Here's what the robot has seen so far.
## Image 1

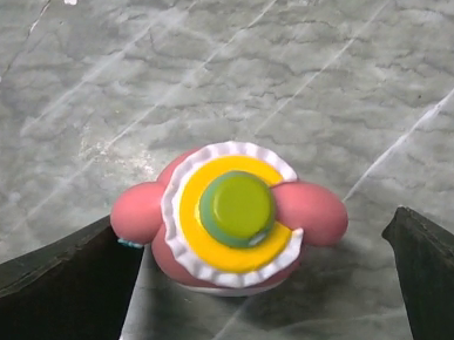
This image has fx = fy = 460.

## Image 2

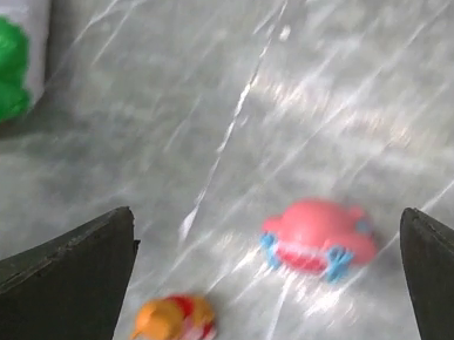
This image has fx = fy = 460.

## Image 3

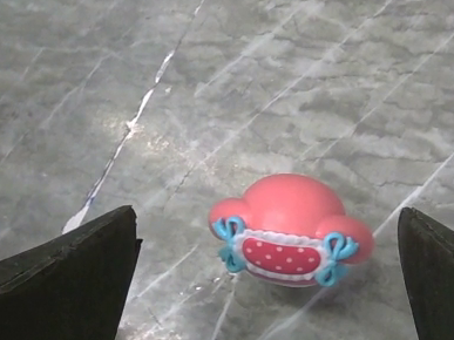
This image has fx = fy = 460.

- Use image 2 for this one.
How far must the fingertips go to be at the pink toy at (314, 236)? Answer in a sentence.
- It's 0.071 m.
